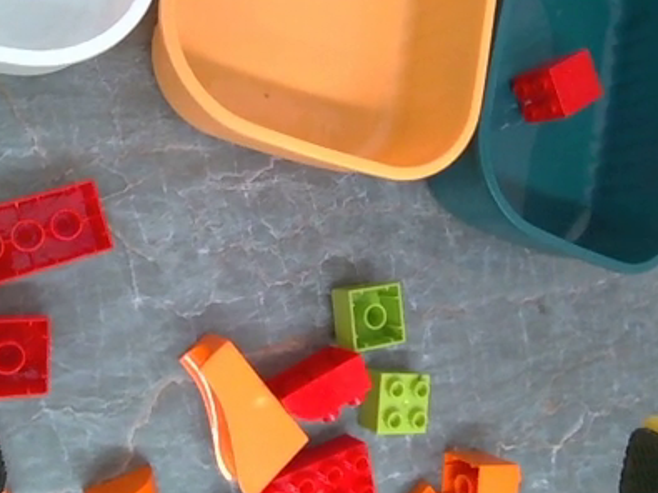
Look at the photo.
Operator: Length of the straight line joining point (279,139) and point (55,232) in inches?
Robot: 4.0 inches
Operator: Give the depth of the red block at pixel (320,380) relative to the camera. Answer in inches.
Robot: 12.5 inches
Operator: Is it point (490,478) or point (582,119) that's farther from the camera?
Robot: point (582,119)
